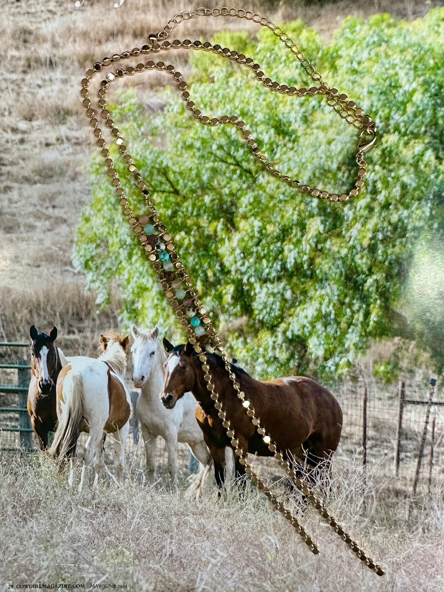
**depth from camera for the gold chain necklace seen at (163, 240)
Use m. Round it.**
Around 0.36 m.

